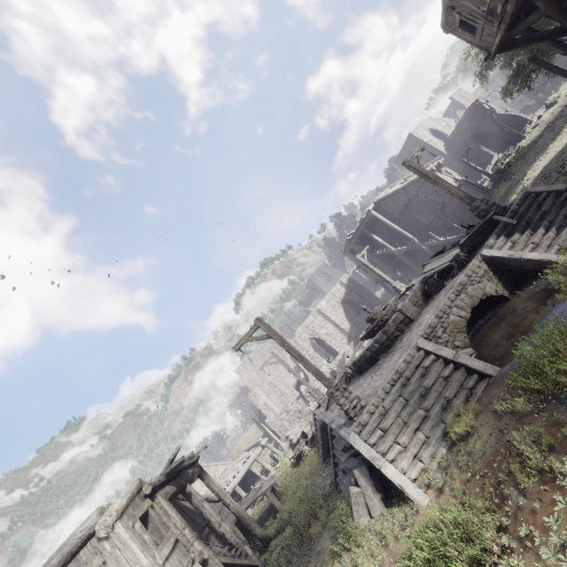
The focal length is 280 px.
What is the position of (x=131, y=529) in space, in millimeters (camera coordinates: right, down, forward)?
(-4334, 7012, 8086)

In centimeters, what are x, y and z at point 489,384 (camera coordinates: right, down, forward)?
(532, 260, 733)

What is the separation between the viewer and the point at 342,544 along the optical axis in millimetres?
7676

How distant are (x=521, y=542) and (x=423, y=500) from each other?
267cm

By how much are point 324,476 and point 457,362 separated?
9159mm

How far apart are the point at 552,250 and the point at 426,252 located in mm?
22747

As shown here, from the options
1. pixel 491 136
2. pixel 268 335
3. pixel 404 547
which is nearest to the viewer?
pixel 404 547

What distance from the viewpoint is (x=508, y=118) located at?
3356cm

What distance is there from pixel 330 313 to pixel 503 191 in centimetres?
2114

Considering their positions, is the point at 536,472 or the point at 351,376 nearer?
the point at 536,472

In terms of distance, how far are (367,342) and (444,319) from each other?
7.82 metres

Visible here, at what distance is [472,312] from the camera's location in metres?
11.7

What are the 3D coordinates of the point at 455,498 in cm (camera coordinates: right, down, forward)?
(353, 440, 581)

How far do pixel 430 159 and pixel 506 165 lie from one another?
37.0 feet

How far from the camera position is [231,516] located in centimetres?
1606

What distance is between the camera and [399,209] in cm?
3028

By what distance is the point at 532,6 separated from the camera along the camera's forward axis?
43.7 ft

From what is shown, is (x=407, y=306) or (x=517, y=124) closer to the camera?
(x=407, y=306)

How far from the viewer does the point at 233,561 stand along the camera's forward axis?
390 inches

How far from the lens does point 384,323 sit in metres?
14.5

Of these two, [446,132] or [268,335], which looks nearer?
[268,335]

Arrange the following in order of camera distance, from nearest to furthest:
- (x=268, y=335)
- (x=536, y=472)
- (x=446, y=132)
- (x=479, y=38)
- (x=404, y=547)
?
1. (x=536, y=472)
2. (x=404, y=547)
3. (x=268, y=335)
4. (x=479, y=38)
5. (x=446, y=132)

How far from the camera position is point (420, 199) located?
93.1 ft
